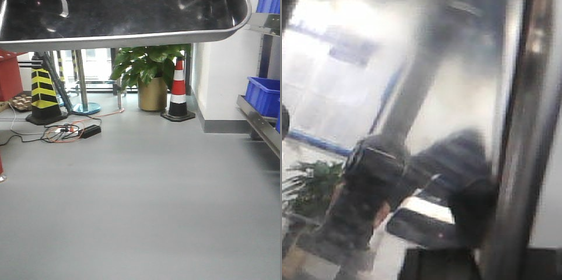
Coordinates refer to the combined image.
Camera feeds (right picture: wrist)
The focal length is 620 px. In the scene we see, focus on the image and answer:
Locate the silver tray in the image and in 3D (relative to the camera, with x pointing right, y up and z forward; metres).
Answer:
(400, 58), at (-0.006, 0.023, 0.174)

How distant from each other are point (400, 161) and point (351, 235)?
1.10 inches

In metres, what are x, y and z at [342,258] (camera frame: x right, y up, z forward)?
(-0.023, -0.035, 0.188)

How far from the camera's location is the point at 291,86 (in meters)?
0.185

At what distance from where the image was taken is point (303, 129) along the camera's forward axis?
184 millimetres

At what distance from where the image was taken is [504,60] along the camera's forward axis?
0.510 feet

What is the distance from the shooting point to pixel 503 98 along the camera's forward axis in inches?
6.20

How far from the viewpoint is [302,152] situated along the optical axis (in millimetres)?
182

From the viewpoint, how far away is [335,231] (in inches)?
7.34

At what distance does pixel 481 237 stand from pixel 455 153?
0.111 feet

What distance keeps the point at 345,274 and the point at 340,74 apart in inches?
2.38

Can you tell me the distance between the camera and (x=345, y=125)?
0.178m

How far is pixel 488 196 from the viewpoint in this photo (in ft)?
0.501

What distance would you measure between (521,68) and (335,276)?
0.085 meters

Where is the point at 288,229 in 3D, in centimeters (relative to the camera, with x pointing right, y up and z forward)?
(-4.0, -2.7, 19.3)
